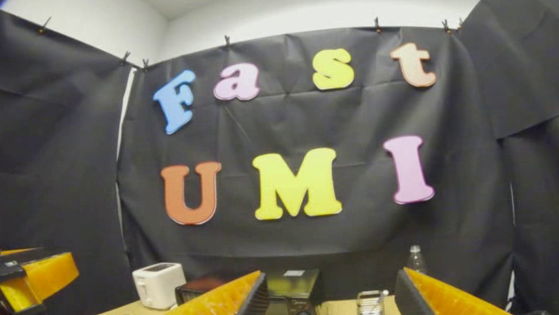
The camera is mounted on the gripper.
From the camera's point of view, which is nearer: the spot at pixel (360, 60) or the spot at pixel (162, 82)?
the spot at pixel (360, 60)

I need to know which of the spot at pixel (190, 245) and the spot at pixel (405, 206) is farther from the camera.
the spot at pixel (190, 245)

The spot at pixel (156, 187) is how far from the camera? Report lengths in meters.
approximately 1.214 metres

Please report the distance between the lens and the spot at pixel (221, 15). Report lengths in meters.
approximately 2.060 metres

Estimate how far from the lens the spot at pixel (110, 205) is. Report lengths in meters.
approximately 1.141 metres

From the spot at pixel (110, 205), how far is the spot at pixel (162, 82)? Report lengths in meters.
approximately 0.835 metres

